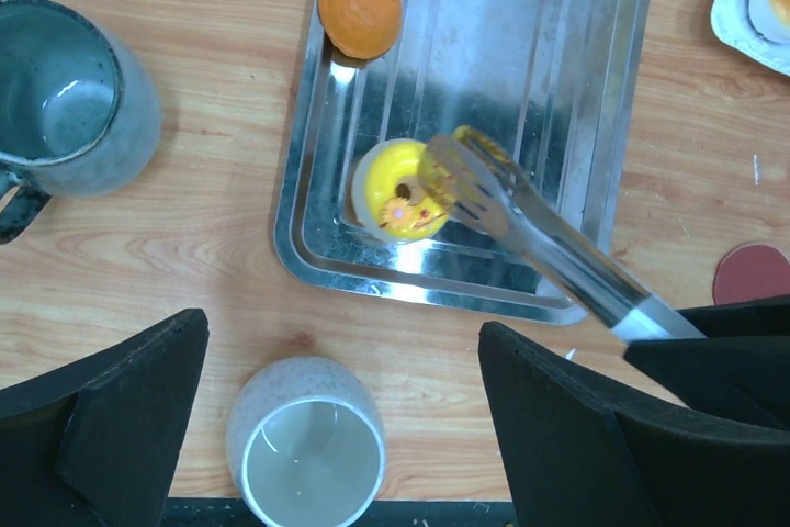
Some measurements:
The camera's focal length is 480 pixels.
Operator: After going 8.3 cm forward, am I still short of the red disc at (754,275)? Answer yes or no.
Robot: Yes.
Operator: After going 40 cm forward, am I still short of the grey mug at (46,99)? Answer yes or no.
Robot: No.
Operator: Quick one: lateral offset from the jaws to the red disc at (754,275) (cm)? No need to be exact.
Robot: Approximately 36 cm to the right.
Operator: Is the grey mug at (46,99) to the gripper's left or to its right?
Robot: For the grey mug at (46,99), it's left.
